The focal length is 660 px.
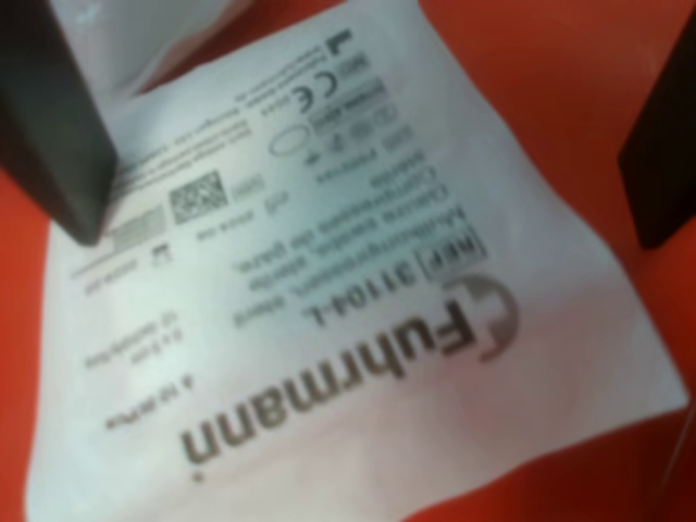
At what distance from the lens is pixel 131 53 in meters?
0.132

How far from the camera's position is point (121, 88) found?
0.133 meters

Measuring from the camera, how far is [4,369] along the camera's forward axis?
11.0 cm

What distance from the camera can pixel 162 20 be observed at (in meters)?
0.132

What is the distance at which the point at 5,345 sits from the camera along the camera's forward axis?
0.112 metres

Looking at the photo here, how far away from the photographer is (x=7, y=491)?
10.0 cm

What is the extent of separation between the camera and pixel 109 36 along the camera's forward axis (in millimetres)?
132
